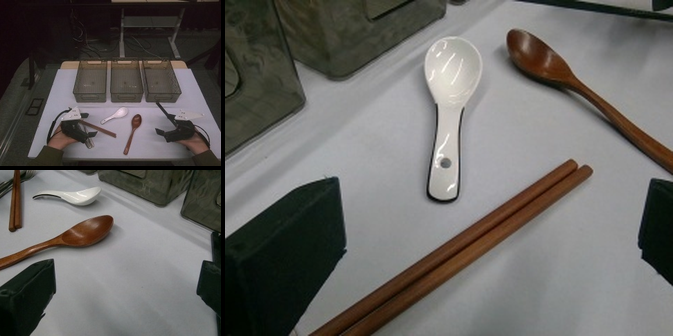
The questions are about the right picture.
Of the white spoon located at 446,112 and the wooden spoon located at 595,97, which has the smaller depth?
The white spoon
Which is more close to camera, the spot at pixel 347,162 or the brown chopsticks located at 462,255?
The brown chopsticks located at 462,255
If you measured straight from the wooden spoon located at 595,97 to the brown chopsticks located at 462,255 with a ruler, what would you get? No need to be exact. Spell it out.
Sixteen centimetres
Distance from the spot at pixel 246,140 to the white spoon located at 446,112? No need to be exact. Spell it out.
Twelve centimetres
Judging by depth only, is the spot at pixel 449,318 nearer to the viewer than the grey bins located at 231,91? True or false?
True
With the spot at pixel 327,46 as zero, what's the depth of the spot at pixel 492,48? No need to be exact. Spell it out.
Seven centimetres
